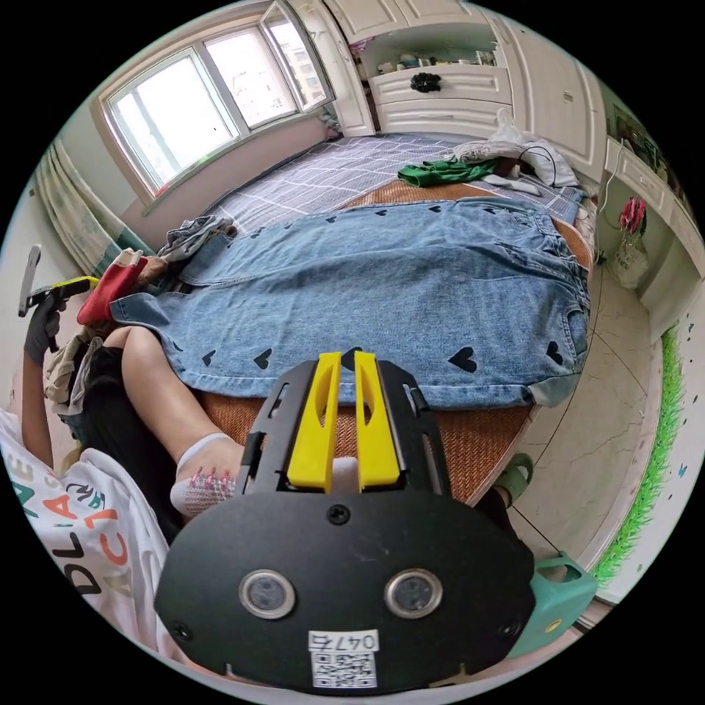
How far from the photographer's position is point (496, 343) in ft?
0.781

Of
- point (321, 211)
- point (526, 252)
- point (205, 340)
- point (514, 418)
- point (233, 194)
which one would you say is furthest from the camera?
point (233, 194)

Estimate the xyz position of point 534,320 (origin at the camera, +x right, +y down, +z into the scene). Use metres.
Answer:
(0.261, -0.057, 0.234)

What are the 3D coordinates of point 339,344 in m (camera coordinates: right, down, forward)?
(-0.024, -0.022, 0.302)

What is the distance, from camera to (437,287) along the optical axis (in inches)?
11.90

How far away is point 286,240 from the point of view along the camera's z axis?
52.4 cm

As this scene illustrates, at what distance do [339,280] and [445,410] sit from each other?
0.281m

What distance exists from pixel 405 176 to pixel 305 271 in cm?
56.1

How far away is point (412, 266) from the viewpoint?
12.84 inches

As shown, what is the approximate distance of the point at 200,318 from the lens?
45.7 cm

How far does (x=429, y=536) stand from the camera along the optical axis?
40 mm

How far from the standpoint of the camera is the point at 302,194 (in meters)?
0.758

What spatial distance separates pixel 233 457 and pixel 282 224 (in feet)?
2.291

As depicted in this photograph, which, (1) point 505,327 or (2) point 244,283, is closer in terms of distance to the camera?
(1) point 505,327

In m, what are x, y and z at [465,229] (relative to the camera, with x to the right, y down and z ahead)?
(0.245, -0.292, 0.373)

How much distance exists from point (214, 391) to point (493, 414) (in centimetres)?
45.0

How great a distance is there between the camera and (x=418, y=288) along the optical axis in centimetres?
31.4

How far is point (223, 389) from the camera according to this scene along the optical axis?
328 millimetres

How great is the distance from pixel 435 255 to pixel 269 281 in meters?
0.360

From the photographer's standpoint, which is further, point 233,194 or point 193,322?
point 233,194

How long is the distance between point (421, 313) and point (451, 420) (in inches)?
6.15

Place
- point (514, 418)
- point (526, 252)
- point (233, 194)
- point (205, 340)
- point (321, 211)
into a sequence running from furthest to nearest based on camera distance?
point (233, 194)
point (321, 211)
point (205, 340)
point (526, 252)
point (514, 418)
